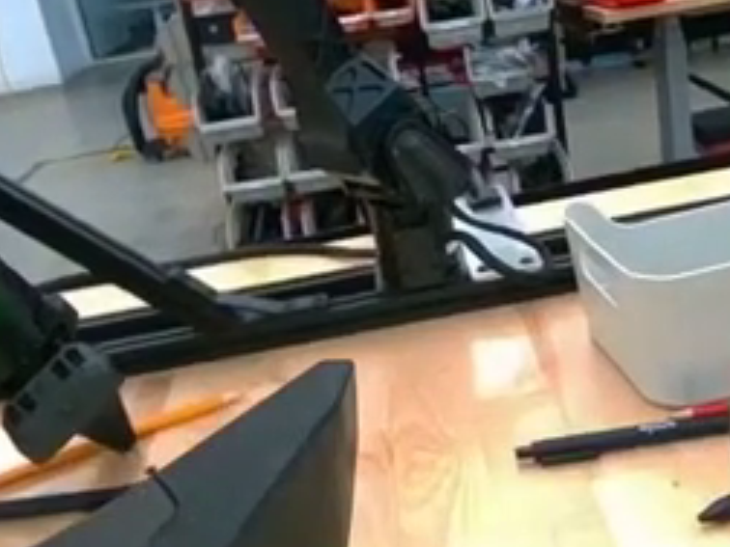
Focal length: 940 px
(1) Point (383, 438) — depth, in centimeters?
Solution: 52.0cm
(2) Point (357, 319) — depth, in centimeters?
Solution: 64.5cm
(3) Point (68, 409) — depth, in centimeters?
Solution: 48.4cm
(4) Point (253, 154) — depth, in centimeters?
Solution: 234.7cm
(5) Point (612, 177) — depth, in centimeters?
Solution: 83.6cm
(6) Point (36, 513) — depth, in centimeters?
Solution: 52.3cm
